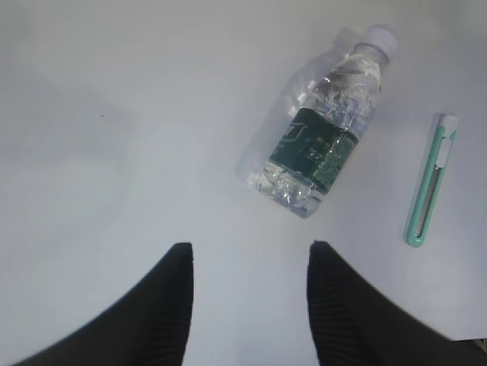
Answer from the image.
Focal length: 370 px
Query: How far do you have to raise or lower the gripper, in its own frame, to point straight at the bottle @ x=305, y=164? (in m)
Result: Move the gripper 0.033 metres down.
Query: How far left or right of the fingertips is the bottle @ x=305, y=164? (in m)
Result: 0.047 metres to the right, roughly.
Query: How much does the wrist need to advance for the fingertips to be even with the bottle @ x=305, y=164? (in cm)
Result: Around 18.9 centimetres to go.
